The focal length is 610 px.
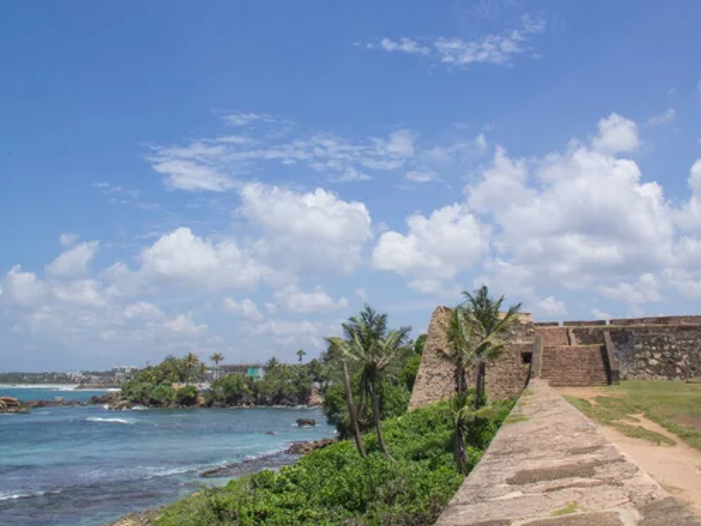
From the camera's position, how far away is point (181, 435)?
5713cm

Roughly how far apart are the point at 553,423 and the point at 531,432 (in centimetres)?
56

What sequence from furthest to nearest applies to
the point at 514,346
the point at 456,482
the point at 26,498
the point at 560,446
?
1. the point at 26,498
2. the point at 514,346
3. the point at 456,482
4. the point at 560,446

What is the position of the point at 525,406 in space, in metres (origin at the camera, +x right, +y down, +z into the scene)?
(3.16, 2.60, 11.05)

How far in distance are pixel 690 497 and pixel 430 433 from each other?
51.7 ft

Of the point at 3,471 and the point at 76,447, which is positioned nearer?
the point at 3,471

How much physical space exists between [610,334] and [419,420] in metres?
7.60

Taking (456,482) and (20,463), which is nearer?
(456,482)

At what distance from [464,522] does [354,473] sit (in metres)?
10.9

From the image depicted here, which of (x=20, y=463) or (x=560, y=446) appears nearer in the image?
(x=560, y=446)

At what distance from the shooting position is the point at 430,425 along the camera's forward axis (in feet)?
74.5

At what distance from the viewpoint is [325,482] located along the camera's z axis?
14.8m

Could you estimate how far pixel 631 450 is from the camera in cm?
880

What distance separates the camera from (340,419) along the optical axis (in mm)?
35722

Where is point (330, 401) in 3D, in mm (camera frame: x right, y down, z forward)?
(-1222, 8562, 37716)

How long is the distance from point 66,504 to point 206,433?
30654 mm

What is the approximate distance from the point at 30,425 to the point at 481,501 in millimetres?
76352

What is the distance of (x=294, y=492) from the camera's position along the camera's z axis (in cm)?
1392

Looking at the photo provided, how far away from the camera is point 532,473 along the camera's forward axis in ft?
16.4

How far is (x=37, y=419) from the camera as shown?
254 feet

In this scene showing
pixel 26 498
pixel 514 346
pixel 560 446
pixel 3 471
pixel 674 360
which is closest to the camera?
pixel 560 446

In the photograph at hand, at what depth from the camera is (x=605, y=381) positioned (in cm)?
1885

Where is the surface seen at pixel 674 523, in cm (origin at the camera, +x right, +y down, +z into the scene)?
(170, 137, 322)
